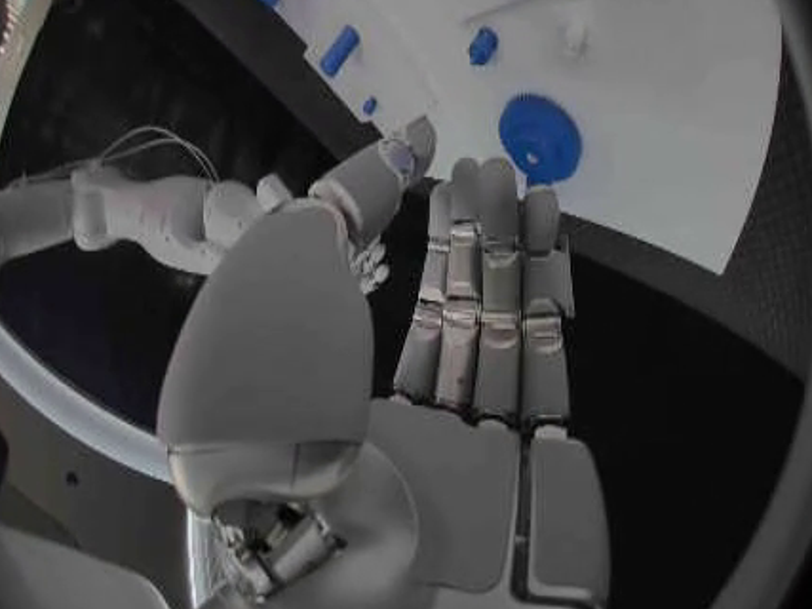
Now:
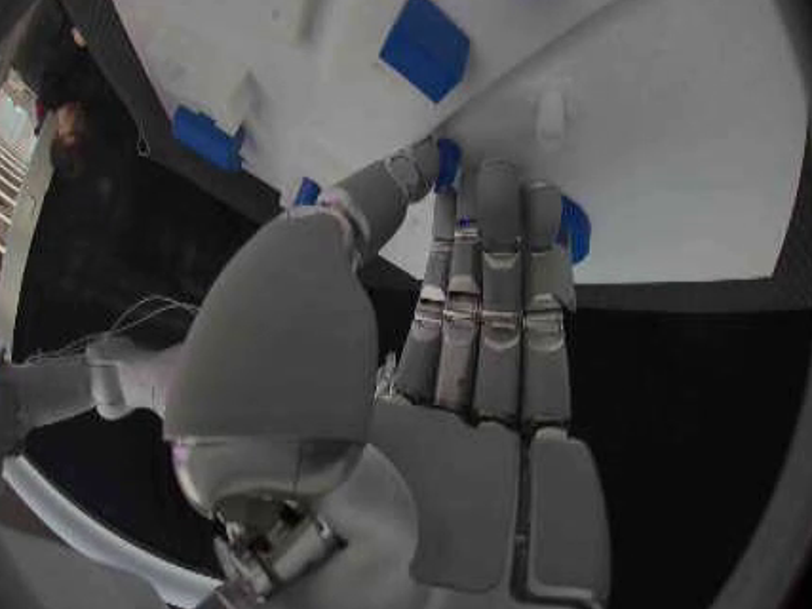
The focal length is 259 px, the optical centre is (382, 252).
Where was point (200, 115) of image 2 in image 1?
out of view
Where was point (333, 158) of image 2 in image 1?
[379, 13]
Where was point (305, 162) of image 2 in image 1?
[352, 9]
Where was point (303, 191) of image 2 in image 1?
[344, 33]
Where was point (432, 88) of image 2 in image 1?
out of view
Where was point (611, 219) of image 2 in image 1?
[599, 149]
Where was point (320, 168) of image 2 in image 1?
[366, 18]
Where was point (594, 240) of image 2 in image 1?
[582, 165]
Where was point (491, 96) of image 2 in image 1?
[534, 5]
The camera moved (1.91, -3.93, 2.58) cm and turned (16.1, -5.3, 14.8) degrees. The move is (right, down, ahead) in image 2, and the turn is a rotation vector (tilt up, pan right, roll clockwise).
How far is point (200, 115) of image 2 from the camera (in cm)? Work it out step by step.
Match in image 1: out of view, so can't triangulate
Depth by eye ≈ 18.6 cm
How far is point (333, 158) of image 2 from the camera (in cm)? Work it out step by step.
Match in image 1: (379, 13)
Lens distortion: too large to triangulate
Depth by eye ≈ 17.0 cm
